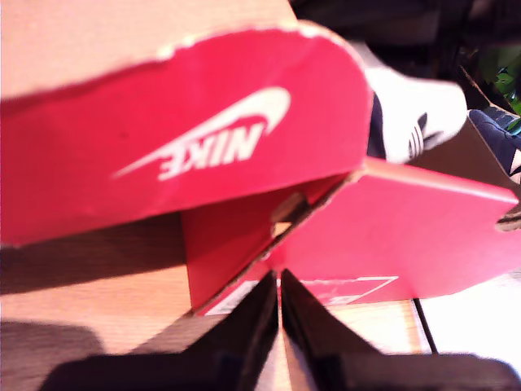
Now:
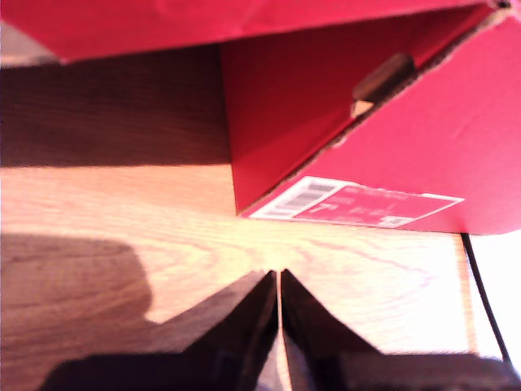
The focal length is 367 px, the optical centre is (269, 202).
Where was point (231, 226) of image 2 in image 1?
[183, 325]
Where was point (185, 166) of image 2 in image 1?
[138, 272]
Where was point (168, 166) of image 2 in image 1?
[121, 275]
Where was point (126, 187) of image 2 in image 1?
[81, 301]
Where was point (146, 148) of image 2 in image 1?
[100, 261]
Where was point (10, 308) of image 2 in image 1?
out of view
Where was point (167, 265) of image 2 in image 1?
hidden
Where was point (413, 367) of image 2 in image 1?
on the gripper
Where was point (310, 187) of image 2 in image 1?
[247, 289]
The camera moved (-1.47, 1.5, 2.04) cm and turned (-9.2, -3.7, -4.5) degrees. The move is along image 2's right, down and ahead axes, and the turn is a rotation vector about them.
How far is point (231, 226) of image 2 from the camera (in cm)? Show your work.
Same point in image 1: (183, 325)
Lens distortion: small
Corrected for the turn = (183, 325) rotated by (9.2, 3.7, 4.5) degrees = (204, 255)
Parallax in y = 255 - 226 = 29 px
Pixels from centre = 255 - 202 = 53 px
Depth = (focal length × move down - pixels from centre × move ahead) / parallax = (367 × 1.5 - 53 × 2.04) / 29 = (550.5 - 108.12) / 29 = 442.38 / 29 = 15.3 cm
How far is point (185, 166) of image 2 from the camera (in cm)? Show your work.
Same point in image 1: (138, 272)
Lens distortion: small
Corrected for the turn = (138, 272) rotated by (9.2, 3.7, 4.5) degrees = (163, 202)
Parallax in y = 202 - 166 = 36 px
Pixels from centre = 202 - 202 = 0 px
Depth = (focal length × move down - pixels from centre × move ahead) / parallax = (367 × 1.5 - 0 × 2.04) / 36 = (550.5 - 0) / 36 = 550.5 / 36 = 15.3 cm
